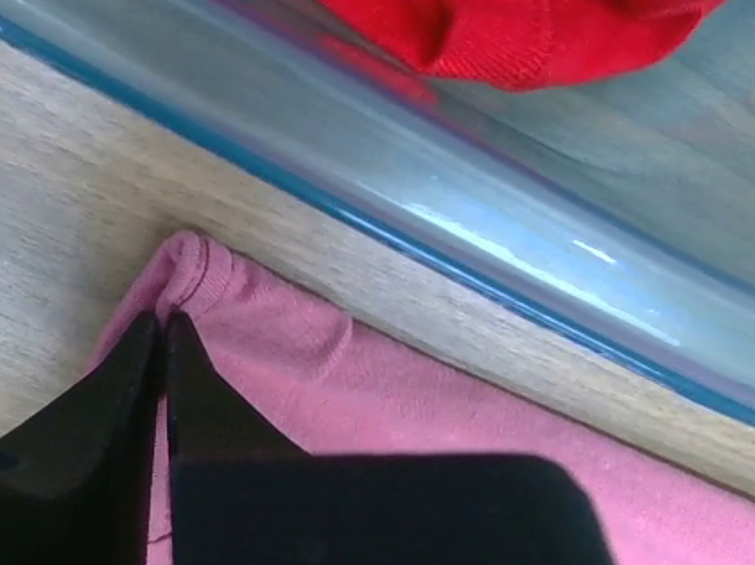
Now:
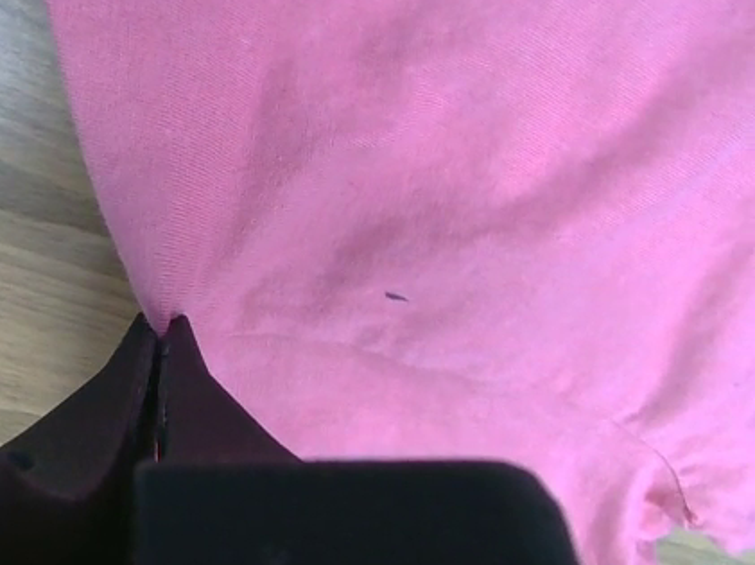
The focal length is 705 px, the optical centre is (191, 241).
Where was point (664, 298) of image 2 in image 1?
out of view
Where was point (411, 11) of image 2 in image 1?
out of view
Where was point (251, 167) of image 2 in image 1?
out of view
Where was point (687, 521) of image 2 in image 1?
out of view
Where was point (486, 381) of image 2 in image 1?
out of view
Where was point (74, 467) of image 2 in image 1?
on the gripper
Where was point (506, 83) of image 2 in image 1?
out of view
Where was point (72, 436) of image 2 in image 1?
on the gripper
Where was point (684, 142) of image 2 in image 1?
out of view
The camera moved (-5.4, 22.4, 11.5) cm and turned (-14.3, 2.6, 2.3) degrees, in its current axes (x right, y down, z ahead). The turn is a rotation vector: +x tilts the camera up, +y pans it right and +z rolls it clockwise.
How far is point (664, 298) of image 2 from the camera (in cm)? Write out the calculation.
Same point in image 1: out of view, so can't triangulate
Depth ≈ 18.9 cm
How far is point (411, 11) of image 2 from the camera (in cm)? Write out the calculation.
Same point in image 1: out of view, so can't triangulate
Depth ≈ 14.7 cm
